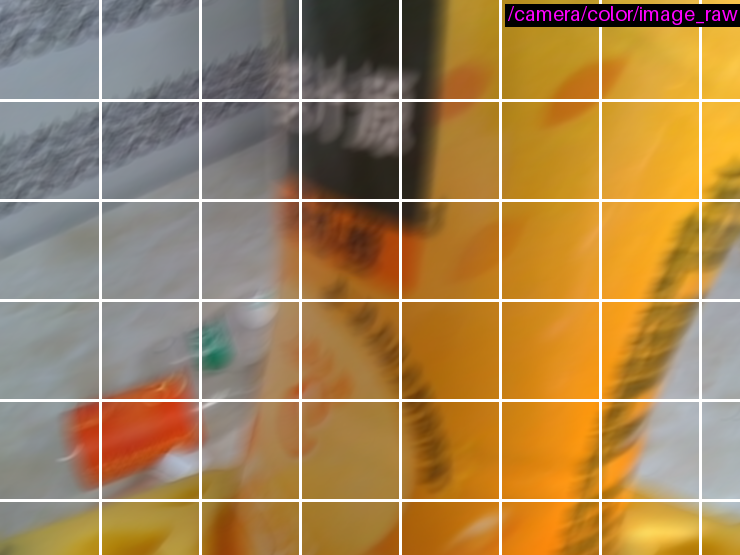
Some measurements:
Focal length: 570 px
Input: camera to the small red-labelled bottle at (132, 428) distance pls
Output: 15.0 inches.
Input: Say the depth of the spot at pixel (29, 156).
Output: 22.1 inches.
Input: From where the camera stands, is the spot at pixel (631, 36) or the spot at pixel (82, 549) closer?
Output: The spot at pixel (631, 36).
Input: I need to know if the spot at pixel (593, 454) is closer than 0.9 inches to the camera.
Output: Nope.
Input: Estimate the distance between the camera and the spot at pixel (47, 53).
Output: 20.8 inches.
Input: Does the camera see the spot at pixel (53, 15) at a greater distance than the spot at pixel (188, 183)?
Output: Nope.
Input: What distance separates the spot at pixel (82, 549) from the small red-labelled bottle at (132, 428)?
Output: 13.5 inches.
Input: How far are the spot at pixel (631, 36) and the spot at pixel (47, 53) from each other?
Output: 24.0 inches.
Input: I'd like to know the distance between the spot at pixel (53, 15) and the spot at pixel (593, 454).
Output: 23.9 inches.
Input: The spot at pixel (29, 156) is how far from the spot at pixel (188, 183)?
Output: 6.3 inches.
